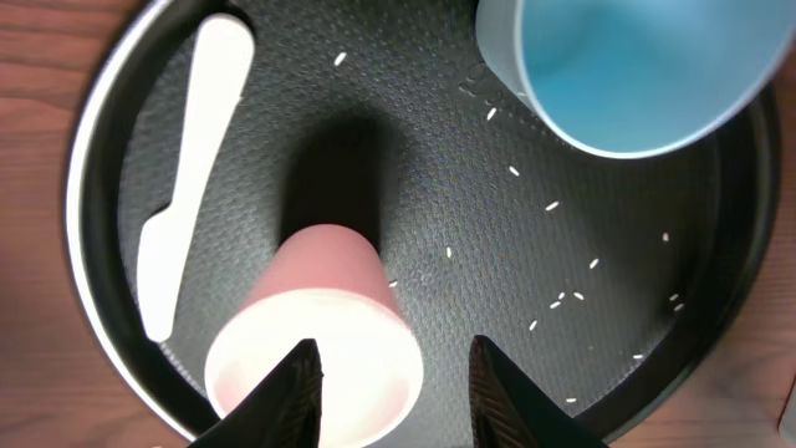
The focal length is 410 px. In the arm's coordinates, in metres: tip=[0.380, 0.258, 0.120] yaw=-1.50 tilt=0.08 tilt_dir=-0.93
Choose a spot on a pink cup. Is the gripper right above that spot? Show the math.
Pink cup: pixel (321, 298)
Spot straight below the gripper: (378, 200)
Gap right in the image ≈ -0.022 m
Gap up in the image ≈ -0.006 m
Image right, in the arm's axes = (cos(yaw), sin(yaw)) = (cos(-1.50), sin(-1.50)) = (0.071, -0.997)
Image up, in the arm's axes = (-sin(yaw), cos(yaw)) = (0.997, 0.071)
Move = gap right * image right + gap up * image up = -0.022 * (0.071, -0.997) + (-0.006) * (0.997, 0.071) = (-0.008, 0.022) m
Goal = tip + move = (0.380, 0.258) + (-0.008, 0.022) = (0.372, 0.280) m
Length of the move = sqrt((-0.008)^2 + 0.022^2) = 0.023 m
Lined up (within 0.02 m)? 0.023 >= 0.02, so no
